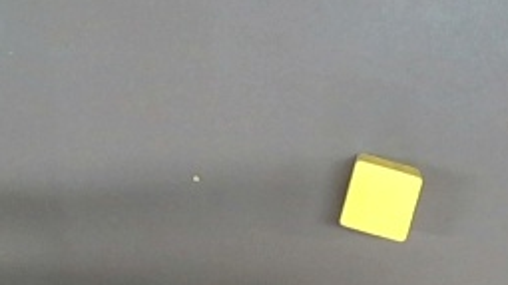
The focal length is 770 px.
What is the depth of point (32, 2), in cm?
58.8
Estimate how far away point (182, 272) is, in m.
0.620
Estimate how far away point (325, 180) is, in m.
0.605
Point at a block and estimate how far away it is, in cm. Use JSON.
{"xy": [379, 200], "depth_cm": 56.0}
